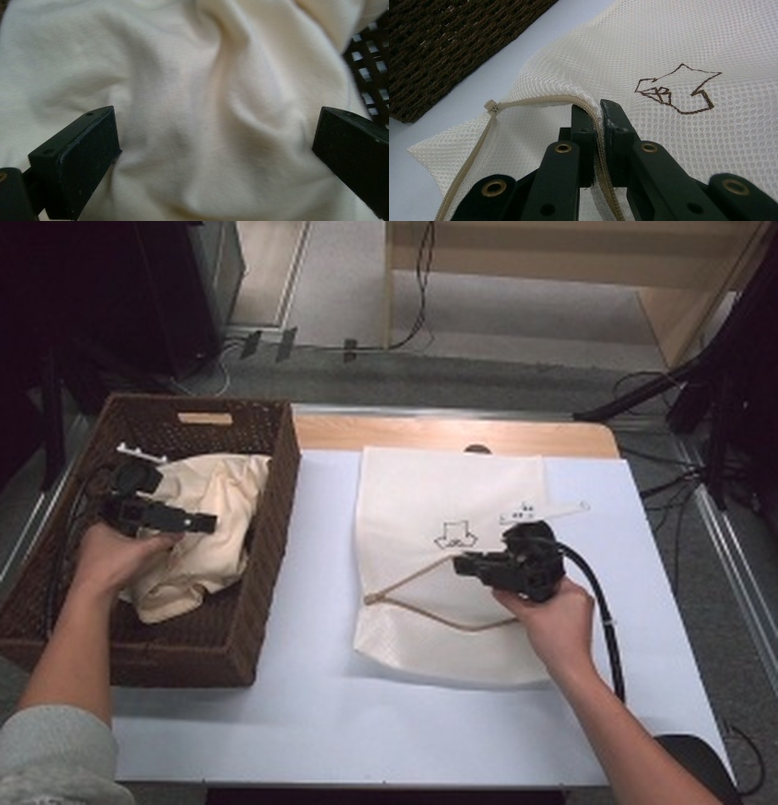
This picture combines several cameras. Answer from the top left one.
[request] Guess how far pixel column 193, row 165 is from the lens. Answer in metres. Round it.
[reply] 0.09 metres.
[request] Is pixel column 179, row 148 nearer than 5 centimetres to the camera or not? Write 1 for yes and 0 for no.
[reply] 0
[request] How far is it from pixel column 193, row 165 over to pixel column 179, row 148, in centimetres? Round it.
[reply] 1 centimetre.
